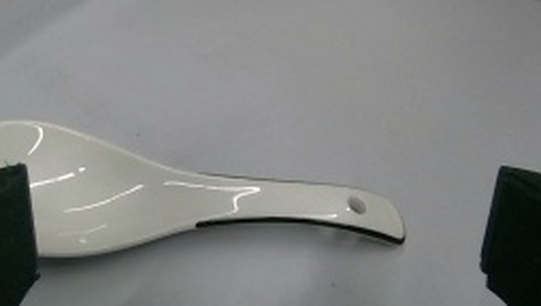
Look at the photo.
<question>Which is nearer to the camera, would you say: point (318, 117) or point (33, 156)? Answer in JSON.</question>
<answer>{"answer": "point (33, 156)"}</answer>
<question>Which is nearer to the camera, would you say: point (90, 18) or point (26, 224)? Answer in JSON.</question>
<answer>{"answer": "point (26, 224)"}</answer>
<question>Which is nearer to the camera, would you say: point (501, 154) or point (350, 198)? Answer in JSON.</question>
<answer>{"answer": "point (350, 198)"}</answer>
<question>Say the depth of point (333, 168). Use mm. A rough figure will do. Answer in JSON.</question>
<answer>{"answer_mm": 165}</answer>
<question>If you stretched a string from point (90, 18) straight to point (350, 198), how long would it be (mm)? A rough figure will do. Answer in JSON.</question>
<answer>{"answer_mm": 131}</answer>
